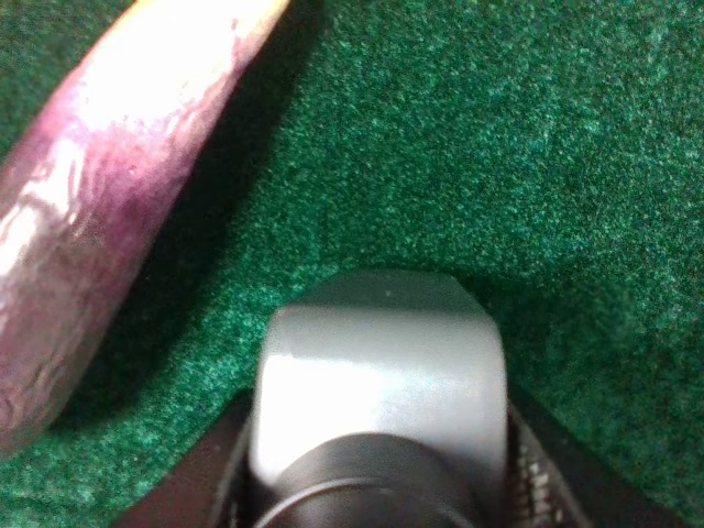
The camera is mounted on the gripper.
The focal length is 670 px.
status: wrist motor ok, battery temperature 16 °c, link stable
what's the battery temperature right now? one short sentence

the battery temperature is 16 °c.

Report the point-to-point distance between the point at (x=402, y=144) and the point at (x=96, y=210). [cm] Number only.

8.4

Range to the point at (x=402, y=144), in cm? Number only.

19.1

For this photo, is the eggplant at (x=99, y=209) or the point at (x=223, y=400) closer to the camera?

eggplant at (x=99, y=209)

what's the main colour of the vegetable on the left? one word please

purple

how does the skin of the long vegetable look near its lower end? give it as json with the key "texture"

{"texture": "shiny and wrinkled"}

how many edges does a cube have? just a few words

twelve edges

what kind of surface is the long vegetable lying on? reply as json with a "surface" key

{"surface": "green carpet-like fabric"}

